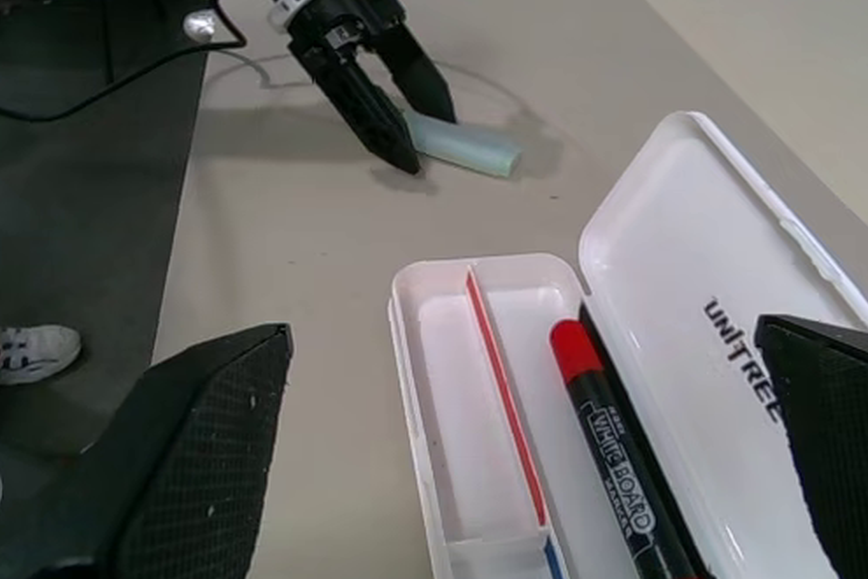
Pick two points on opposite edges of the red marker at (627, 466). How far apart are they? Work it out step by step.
Actual size ≈ 1.6 cm
Edge pixels: (601, 479), (643, 460)
Size in pixels = √((643 − 601)² + (479 − 460)²) = 46 px
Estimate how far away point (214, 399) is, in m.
0.074
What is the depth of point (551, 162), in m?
0.409
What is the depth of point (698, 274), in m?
0.254
